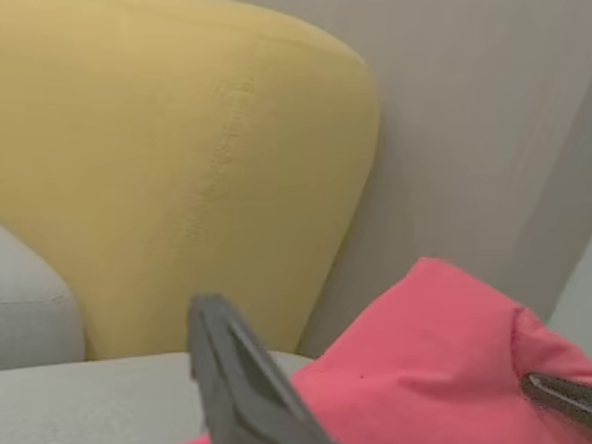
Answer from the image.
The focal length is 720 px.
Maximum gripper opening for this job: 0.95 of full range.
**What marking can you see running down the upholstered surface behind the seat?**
A faint, slightly puckered seam line runs down it.

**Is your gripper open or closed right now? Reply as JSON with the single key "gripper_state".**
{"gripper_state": "open"}

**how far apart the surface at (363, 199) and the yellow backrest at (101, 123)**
The surface at (363, 199) and the yellow backrest at (101, 123) sit about 35.7 centimetres from each other.

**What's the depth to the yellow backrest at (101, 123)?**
From the viewpoint of this photo, the yellow backrest at (101, 123) is 82.2 centimetres away.

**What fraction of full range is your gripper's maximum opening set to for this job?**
The maximum gripper opening is set to 0.95 of full range.

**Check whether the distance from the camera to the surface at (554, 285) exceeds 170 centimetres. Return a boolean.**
false

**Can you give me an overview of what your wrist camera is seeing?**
A piece of upholstered seating with a yellow back and pale grey cushioning fills much of the view, with a plain grey-beige surface behind it. In the foreground, a pinkish-red piece of fabric lies between two dark gripper fingers.

